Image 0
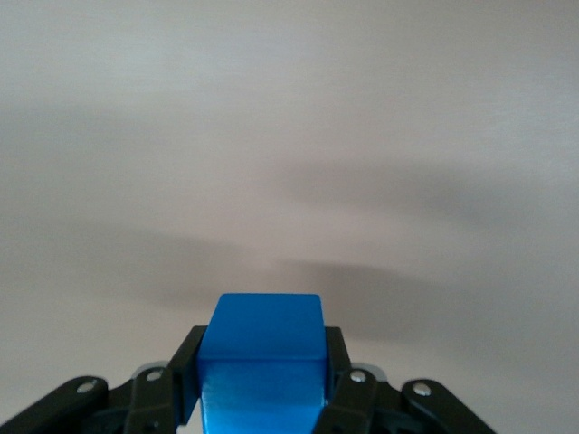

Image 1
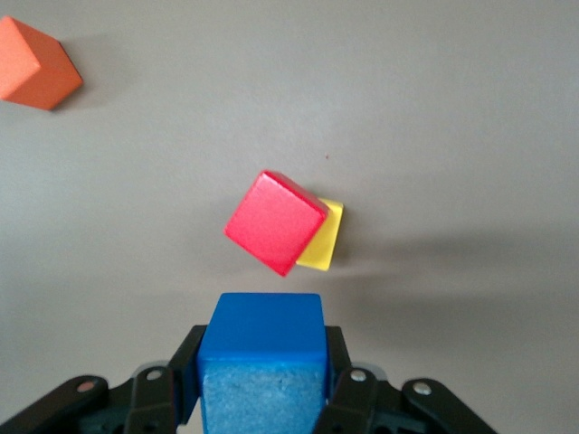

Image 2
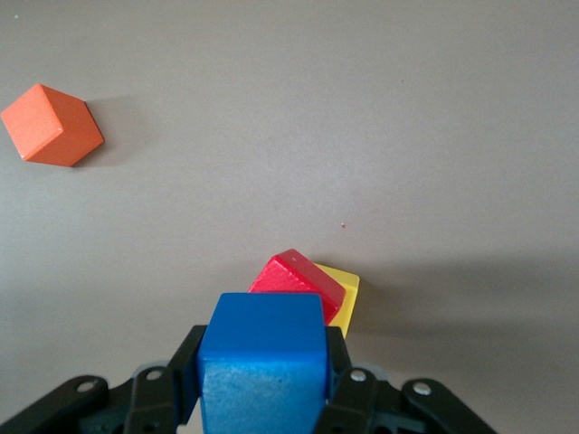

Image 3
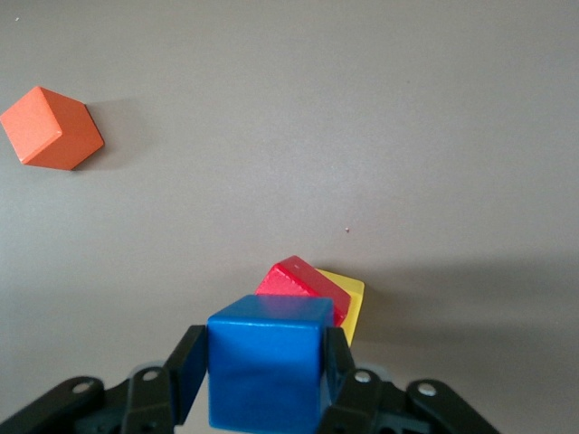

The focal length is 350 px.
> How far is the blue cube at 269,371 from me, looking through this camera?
around 138 mm
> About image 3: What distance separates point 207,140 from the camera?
around 308 mm
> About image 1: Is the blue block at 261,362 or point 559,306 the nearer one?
the blue block at 261,362
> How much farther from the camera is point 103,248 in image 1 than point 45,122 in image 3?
58 mm
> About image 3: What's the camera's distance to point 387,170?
around 274 mm
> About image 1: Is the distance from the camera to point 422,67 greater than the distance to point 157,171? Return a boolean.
false
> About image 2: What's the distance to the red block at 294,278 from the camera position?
around 196 mm
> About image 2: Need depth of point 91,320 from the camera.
around 346 mm
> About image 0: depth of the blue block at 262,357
around 131 mm
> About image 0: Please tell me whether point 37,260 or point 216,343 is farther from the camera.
point 37,260
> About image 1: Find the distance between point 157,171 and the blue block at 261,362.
around 253 mm
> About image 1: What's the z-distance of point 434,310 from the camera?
around 300 mm
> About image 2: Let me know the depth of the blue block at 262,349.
around 135 mm
